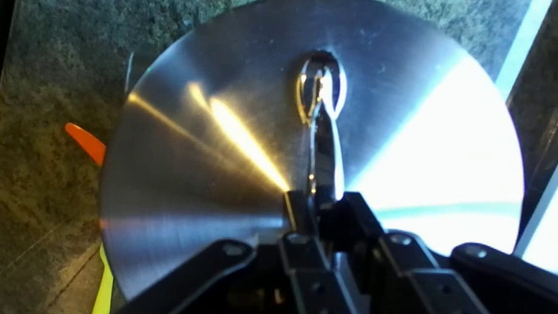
1. distance the spot at (233, 92) and the thin chrome loop handle located at (325, 155)
Tell me briefly.
About 4.4 centimetres.
2. Is the spot at (196, 38) set back farther from the camera than the spot at (91, 82)? (yes/no)
No.
3. Depth estimate for the thin chrome loop handle located at (325, 155), please. Tell me briefly.
Approximately 16.5 centimetres.
